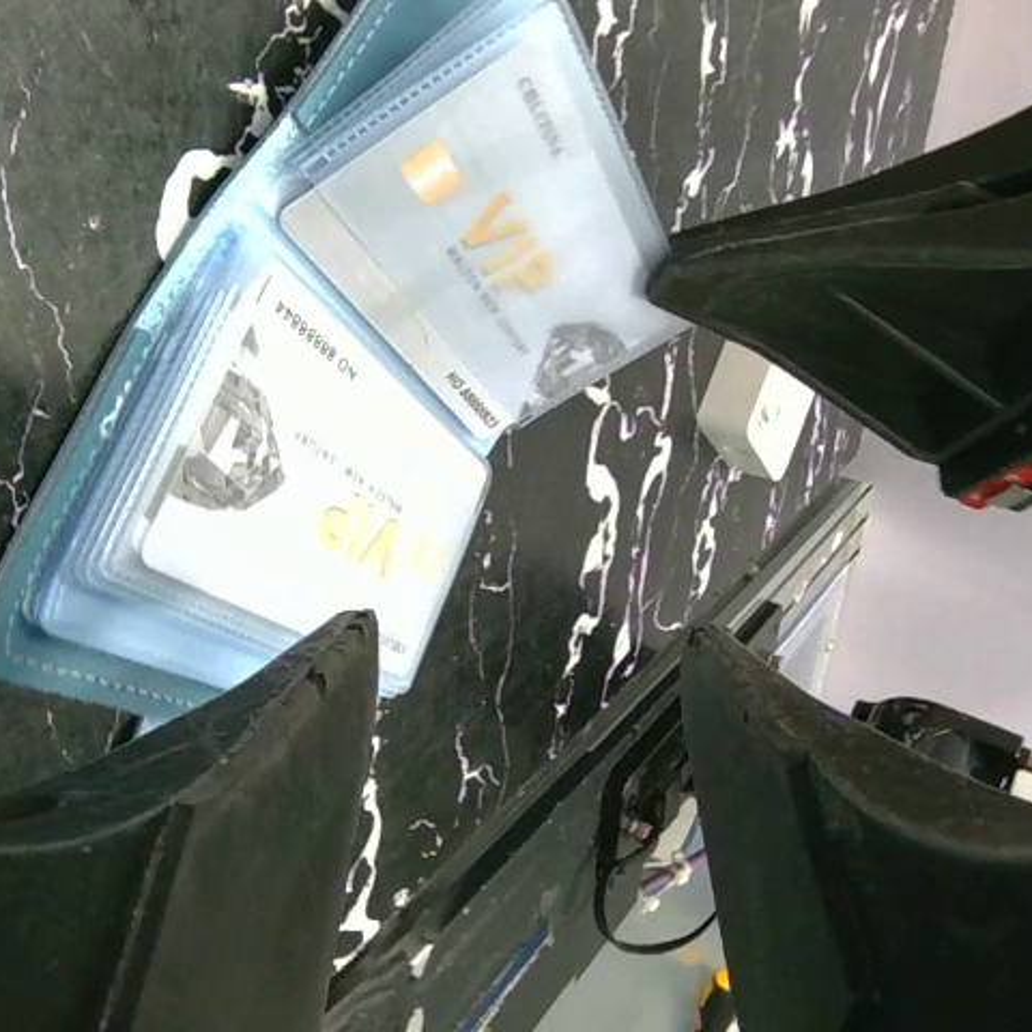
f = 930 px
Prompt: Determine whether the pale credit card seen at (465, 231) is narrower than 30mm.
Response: No.

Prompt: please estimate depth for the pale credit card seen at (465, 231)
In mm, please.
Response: ~176mm.

